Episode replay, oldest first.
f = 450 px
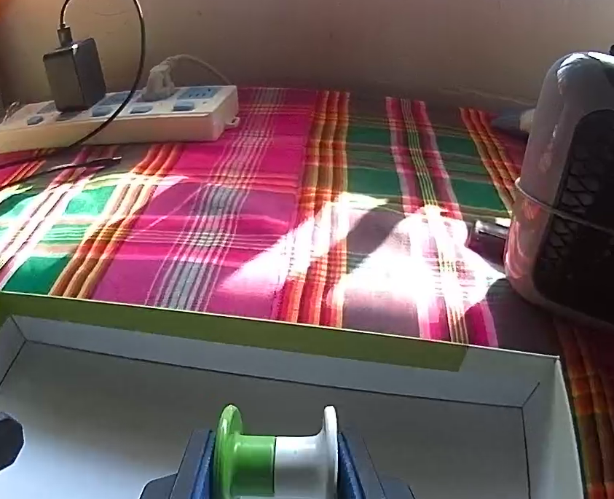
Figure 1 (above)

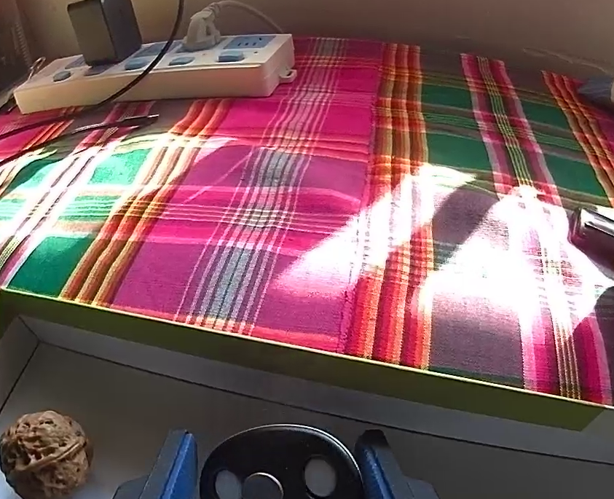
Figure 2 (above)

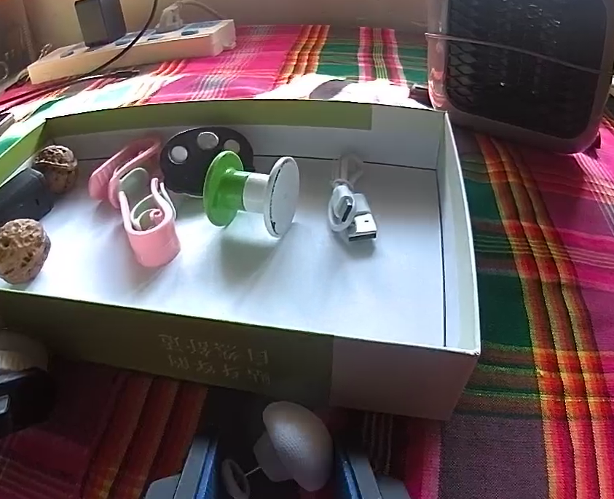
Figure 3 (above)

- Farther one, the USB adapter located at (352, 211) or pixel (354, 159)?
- Pixel (354, 159).
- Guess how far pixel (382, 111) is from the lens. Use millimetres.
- Approx. 215 mm.
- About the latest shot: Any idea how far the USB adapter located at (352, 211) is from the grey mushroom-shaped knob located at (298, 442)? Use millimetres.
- Approx. 104 mm.
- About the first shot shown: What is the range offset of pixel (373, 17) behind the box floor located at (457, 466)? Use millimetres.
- Approx. 279 mm.
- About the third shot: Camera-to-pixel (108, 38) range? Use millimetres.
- Approx. 446 mm.
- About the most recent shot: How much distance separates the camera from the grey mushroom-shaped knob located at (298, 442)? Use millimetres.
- Approx. 100 mm.
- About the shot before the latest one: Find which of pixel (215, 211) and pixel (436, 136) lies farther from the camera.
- Pixel (436, 136).
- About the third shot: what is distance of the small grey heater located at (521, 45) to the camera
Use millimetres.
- Approx. 219 mm.
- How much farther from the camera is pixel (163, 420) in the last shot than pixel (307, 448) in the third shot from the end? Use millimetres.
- 27 mm.
